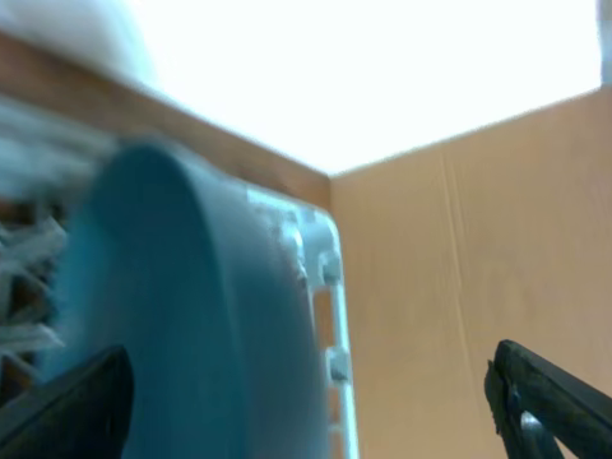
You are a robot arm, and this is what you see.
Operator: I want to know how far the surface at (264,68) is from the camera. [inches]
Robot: Approx. 14.8 in.
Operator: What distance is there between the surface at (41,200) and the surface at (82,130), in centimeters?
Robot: Approx. 6.4 cm.
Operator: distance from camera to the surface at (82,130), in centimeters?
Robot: Approx. 25.1 cm.
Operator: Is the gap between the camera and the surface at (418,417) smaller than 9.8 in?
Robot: No.
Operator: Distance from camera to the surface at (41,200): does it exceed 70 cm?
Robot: No.
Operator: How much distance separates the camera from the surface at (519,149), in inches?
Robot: Approx. 18.9 in.
